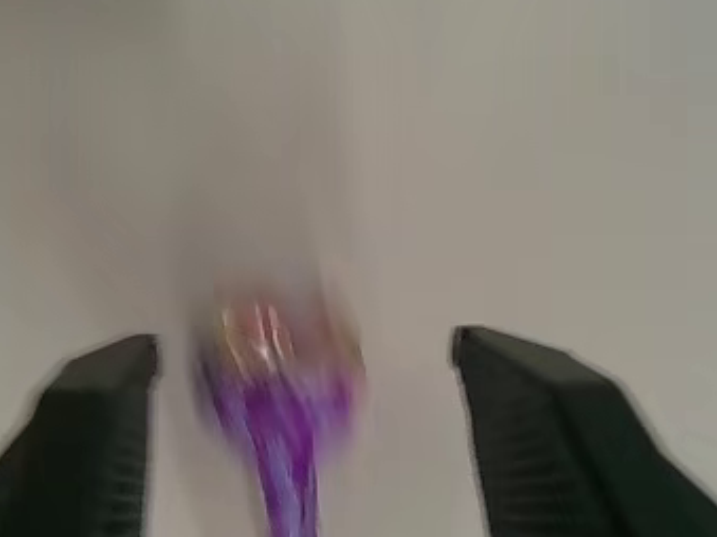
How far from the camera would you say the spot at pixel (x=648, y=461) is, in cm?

~7.1 cm

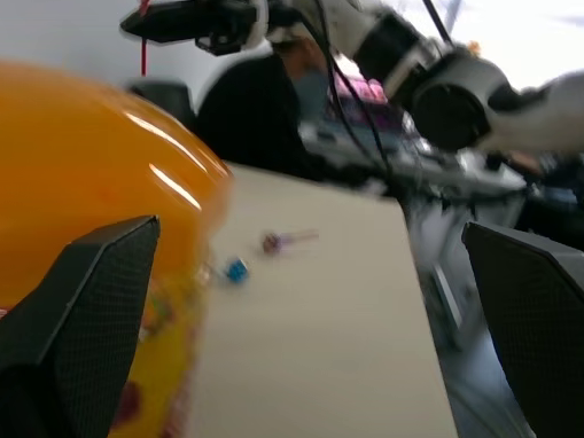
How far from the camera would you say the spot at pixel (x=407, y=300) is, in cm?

~50.7 cm

